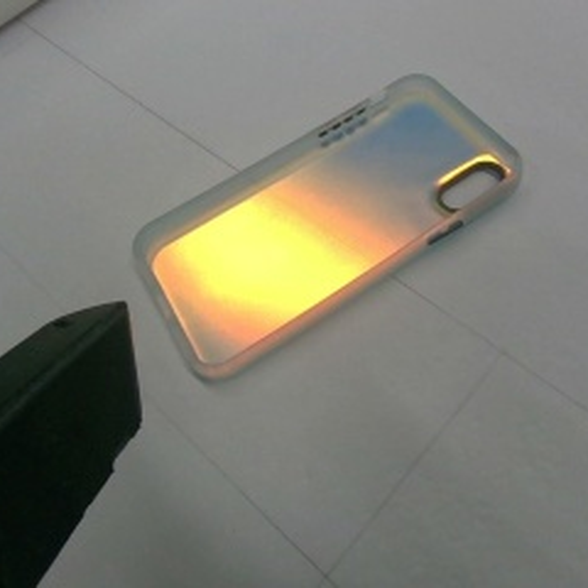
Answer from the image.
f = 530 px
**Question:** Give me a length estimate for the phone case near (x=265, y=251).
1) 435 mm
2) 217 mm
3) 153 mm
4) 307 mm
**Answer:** 3

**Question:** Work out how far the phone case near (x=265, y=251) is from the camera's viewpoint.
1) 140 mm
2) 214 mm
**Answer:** 2

